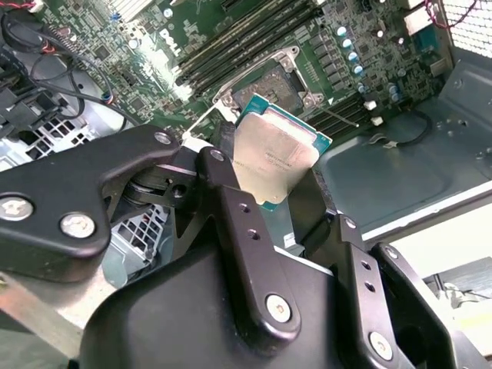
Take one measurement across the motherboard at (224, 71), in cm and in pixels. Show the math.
Physical size ≈ 32.9 cm
Opposite edges: (104, 71), (431, 71)
Size in the image = 431 - 104 = 327 px
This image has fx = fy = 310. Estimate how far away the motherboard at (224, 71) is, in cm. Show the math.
Distance from the camera = focal length * physical size / size in the image = 310 * 32.9 / 327 = 31.2 cm
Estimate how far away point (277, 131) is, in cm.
13.9
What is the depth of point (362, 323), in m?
0.070
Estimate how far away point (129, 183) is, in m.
0.097
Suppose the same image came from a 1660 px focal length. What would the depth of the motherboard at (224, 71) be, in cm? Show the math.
Distance from the camera = focal length * physical size / size in the image = 1660 * 32.9 / 327 = 167.0 cm
